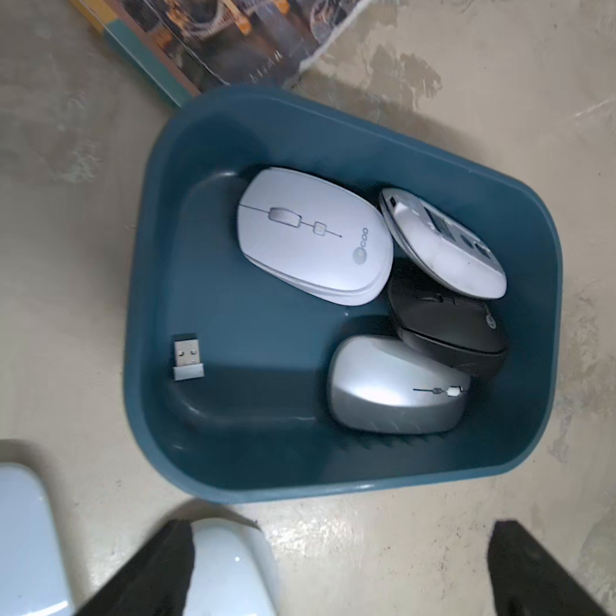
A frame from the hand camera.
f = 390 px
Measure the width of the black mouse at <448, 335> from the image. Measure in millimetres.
Roughly 43 mm.
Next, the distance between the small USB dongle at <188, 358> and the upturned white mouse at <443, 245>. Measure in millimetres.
Around 152 mm, point to point.
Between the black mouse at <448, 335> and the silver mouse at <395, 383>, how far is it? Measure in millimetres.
I get 42 mm.
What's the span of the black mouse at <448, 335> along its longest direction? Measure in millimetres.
Probably 85 mm.
